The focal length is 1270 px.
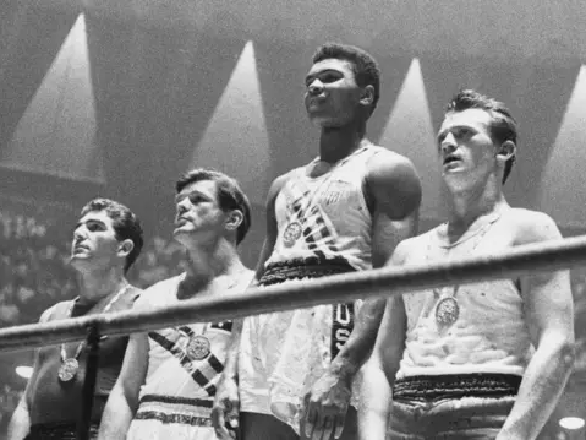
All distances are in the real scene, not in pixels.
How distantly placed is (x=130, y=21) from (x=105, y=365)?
266 inches

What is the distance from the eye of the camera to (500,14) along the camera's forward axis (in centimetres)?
1110

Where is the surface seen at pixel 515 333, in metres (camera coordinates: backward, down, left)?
(-3.03, 0.27, -0.53)

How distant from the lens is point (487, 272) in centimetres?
179

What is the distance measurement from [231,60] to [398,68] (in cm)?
148

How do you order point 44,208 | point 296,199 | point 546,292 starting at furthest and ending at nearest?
point 44,208
point 296,199
point 546,292

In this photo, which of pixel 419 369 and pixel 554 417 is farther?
pixel 554 417

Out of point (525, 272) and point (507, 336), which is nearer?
point (525, 272)

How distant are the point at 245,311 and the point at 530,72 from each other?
9.59m

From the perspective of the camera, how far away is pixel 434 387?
9.76 ft

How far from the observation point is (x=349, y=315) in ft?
11.6

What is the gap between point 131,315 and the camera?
2127mm

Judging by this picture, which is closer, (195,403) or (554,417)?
(195,403)

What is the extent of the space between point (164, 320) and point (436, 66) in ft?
30.8

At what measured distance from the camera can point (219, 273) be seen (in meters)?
4.45

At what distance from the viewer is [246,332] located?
3736 millimetres

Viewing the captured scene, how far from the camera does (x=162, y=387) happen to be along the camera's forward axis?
417 cm

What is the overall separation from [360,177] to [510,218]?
0.61 m

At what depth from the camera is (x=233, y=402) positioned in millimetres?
3644

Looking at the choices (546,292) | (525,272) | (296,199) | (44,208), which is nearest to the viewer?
(525,272)

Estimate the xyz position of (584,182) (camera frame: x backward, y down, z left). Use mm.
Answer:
(-11246, -336, -2579)

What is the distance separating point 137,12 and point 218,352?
23.6 ft

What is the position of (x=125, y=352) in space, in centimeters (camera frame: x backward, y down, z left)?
(-451, 47, 60)
